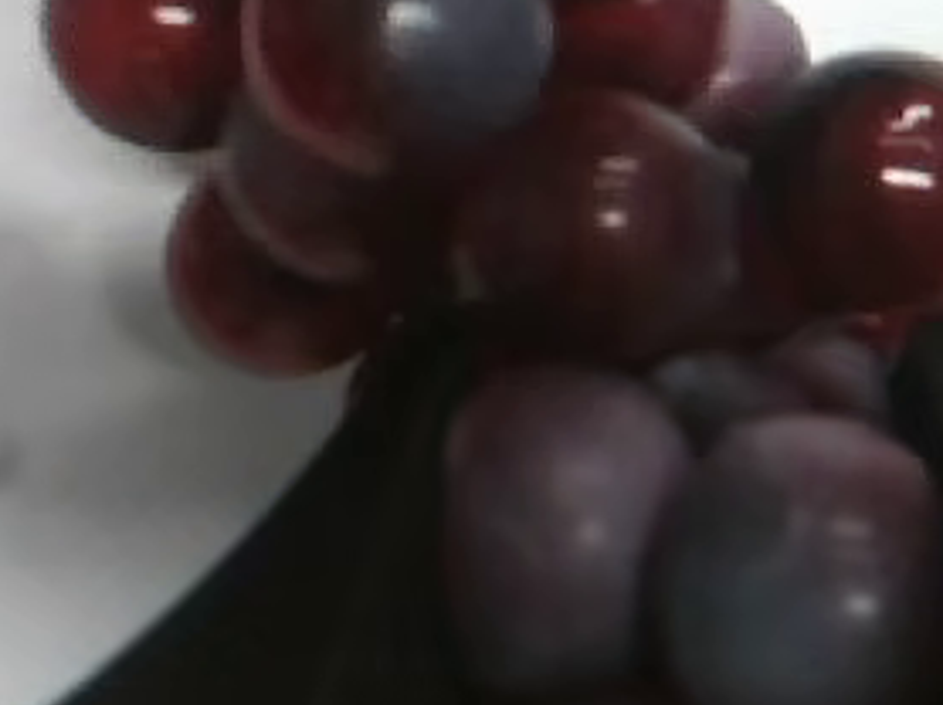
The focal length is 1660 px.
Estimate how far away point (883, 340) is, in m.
0.113
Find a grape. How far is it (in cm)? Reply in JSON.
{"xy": [561, 455], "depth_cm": 9.5}
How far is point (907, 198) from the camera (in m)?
0.099
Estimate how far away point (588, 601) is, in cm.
9.3
